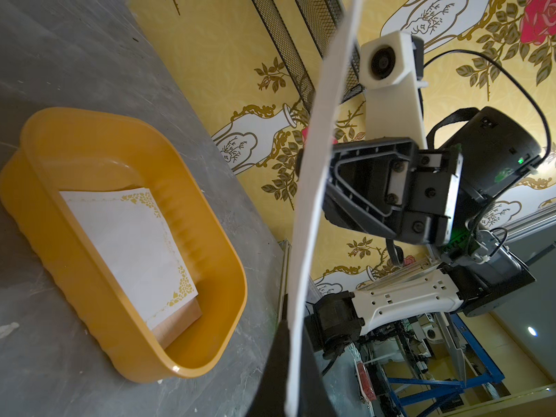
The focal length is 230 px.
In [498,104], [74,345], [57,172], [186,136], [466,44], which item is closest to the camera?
[74,345]

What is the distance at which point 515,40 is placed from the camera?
51.7cm

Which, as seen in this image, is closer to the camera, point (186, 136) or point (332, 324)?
point (332, 324)

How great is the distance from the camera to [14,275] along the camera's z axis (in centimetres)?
17.7

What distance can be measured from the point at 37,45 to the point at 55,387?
0.333 metres

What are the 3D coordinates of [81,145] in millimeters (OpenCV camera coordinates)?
(-194, -59, 237)

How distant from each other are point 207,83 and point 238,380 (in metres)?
0.610

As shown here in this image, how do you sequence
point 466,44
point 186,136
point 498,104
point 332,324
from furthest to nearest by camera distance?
point 498,104, point 466,44, point 186,136, point 332,324

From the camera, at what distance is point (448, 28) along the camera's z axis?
52.2cm

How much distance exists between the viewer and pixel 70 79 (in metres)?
0.293

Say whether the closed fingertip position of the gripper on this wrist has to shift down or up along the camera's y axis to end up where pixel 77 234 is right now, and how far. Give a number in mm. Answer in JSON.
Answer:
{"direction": "up", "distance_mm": 32}

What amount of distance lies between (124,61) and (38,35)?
0.138 m

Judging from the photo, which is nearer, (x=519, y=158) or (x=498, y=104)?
(x=519, y=158)

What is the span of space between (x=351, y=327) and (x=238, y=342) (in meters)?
0.191

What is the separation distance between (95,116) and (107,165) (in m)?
0.076

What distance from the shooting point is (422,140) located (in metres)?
0.161

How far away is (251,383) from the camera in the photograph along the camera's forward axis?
339mm

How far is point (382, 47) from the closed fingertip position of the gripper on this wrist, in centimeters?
17.6

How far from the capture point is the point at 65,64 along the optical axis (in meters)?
0.295

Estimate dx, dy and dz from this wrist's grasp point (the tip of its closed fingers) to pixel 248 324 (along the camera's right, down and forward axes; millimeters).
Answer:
(-52, 131, 294)

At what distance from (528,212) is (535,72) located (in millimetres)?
362

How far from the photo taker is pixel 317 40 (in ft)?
1.512

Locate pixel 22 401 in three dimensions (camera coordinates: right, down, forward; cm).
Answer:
(-16.0, 11.3, 15.6)

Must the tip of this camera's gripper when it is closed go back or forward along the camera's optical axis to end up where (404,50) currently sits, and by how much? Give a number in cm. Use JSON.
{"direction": "forward", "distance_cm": 4.8}

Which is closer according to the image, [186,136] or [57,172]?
[57,172]

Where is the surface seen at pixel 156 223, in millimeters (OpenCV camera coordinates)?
(-149, 17, 295)

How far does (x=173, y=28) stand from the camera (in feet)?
1.865
